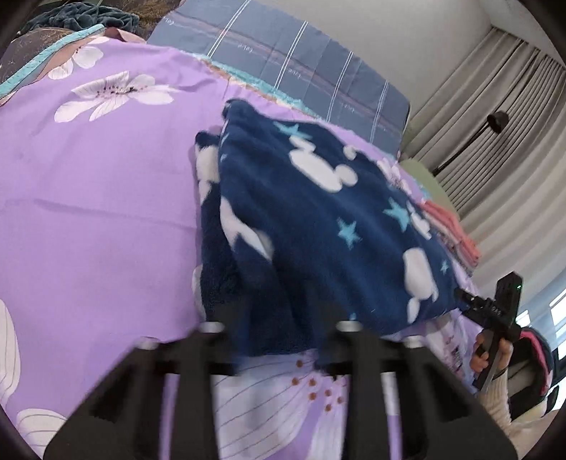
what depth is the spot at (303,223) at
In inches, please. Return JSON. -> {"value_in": 5.8}
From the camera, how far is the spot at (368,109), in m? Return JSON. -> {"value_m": 1.035}
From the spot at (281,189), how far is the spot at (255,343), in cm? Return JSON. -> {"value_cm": 10.4}
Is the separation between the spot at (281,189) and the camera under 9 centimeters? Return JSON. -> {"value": false}
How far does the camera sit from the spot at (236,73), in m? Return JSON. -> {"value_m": 0.656}
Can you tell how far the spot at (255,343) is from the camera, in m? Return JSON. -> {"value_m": 0.107}
